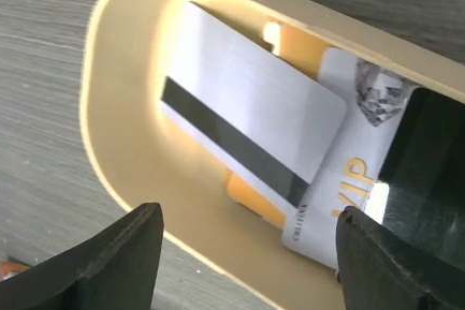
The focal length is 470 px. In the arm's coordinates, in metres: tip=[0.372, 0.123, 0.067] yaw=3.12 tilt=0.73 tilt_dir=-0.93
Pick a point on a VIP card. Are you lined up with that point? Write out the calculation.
VIP card: pixel (348, 191)
Where the gripper would land if lowered straight down: (294, 178)
Gap right in the image ≈ 0.021 m
Gap up in the image ≈ -0.003 m
Image right, in the arm's axes = (cos(yaw), sin(yaw)) = (cos(3.12), sin(3.12)) = (-1.000, 0.022)
Image up, in the arm's axes = (-sin(yaw), cos(yaw)) = (-0.022, -1.000)
Move = gap right * image right + gap up * image up = 0.021 * (-1.000, 0.022) + (-0.003) * (-0.022, -1.000) = (-0.021, 0.003) m
Target = tip + move = (0.372, 0.123) + (-0.021, 0.003) = (0.351, 0.126) m
Length of the move = sqrt((-0.021)^2 + 0.003^2) = 0.021 m
Lined up (within 0.02 m)? 0.021 >= 0.02, so no
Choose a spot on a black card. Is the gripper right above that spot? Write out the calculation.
Black card: pixel (461, 186)
Where the gripper would land if lowered straight down: (294, 178)
Gap right in the image ≈ 0.059 m
Gap up in the image ≈ 0.007 m
Image right, in the arm's axes = (cos(yaw), sin(yaw)) = (cos(3.12), sin(3.12)) = (-1.000, 0.022)
Image up, in the arm's axes = (-sin(yaw), cos(yaw)) = (-0.022, -1.000)
Move = gap right * image right + gap up * image up = 0.059 * (-1.000, 0.022) + 0.007 * (-0.022, -1.000) = (-0.059, -0.006) m
Target = tip + move = (0.372, 0.123) + (-0.059, -0.006) = (0.313, 0.117) m
Length of the move = sqrt((-0.059)^2 + (-0.006)^2) = 0.059 m
Lined up (within 0.02 m)? 0.059 >= 0.02, so no
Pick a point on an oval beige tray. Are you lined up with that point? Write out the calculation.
Oval beige tray: pixel (128, 14)
Where the gripper would land if lowered straight down: (294, 178)
Gap right in the image ≈ -0.064 m
Gap up in the image ≈ 0.061 m
Image right, in the arm's axes = (cos(yaw), sin(yaw)) = (cos(3.12), sin(3.12)) = (-1.000, 0.022)
Image up, in the arm's axes = (-sin(yaw), cos(yaw)) = (-0.022, -1.000)
Move = gap right * image right + gap up * image up = -0.064 * (-1.000, 0.022) + 0.061 * (-0.022, -1.000) = (0.063, -0.062) m
Target = tip + move = (0.372, 0.123) + (0.063, -0.062) = (0.435, 0.061) m
Length of the move = sqrt(0.063^2 + (-0.062)^2) = 0.088 m
Lined up (within 0.02 m)? 0.088 >= 0.02, so no
